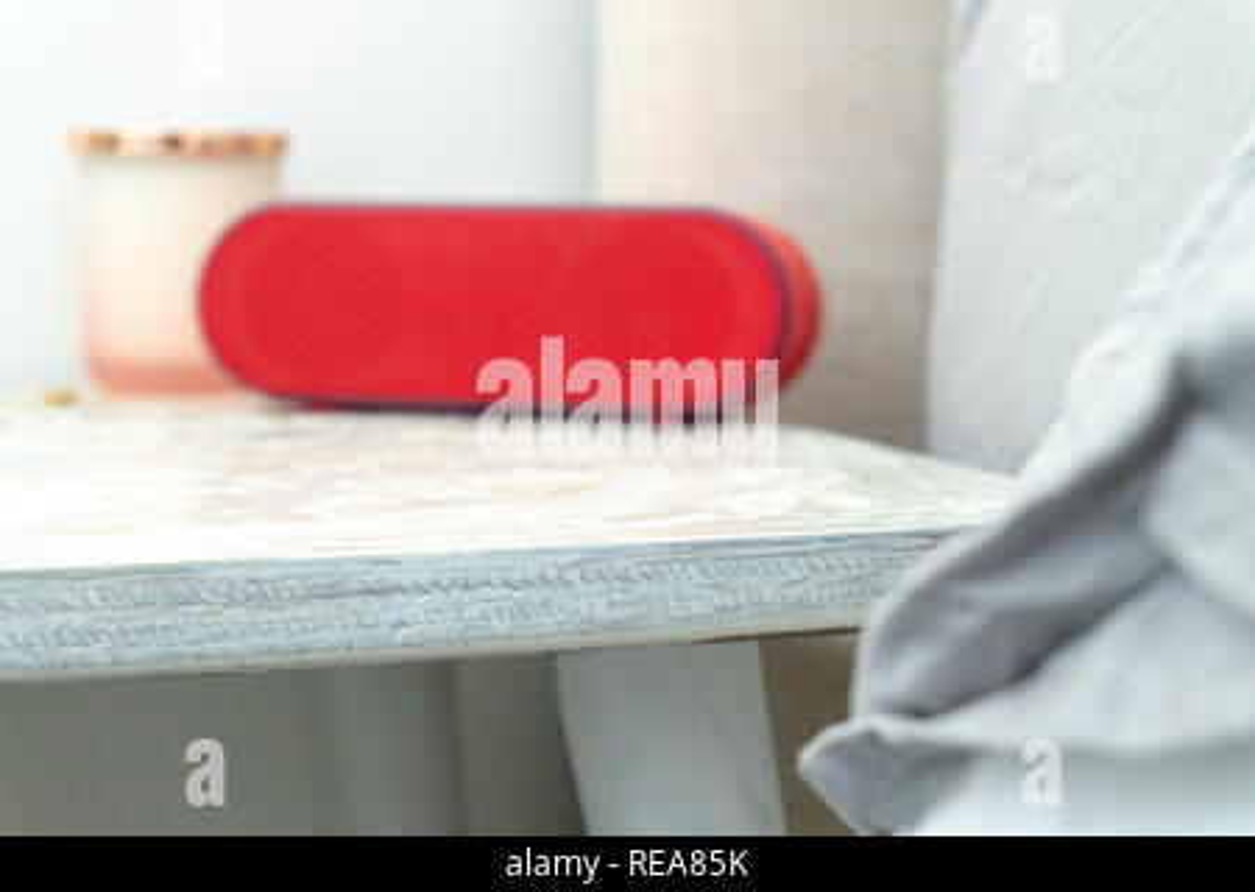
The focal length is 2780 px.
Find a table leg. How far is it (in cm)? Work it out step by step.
Location: (670, 740)
Endpoints: (559, 687), (779, 793)
Span in the image = sqrt((779 - 559)**2 + (793 - 687)**2) = 244 px
Actual span ~ 7.0 cm
Depth = focal length * actual span / span in the image = 2780 * 7.0 / 244 = 79.8 cm
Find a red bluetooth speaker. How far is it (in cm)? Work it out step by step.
Location: (503, 305)
Endpoints: (202, 305), (815, 299)
Span in the image = sqrt((815 - 202)**2 + (305 - 299)**2) = 613 px
Actual span ~ 20.1 cm
Depth = focal length * actual span / span in the image = 2780 * 20.1 / 613 = 91.2 cm
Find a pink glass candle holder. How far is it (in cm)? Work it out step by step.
Location: (160, 246)
Endpoints: (129, 391), (185, 132)
Span in the image = sqrt((185 - 129)**2 + (391 - 132)**2) = 265 px
Actual span ~ 10.0 cm
Depth = focal length * actual span / span in the image = 2780 * 10.0 / 265 = 104.9 cm
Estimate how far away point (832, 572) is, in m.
0.691
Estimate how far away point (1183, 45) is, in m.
0.782
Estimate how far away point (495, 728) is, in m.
1.118
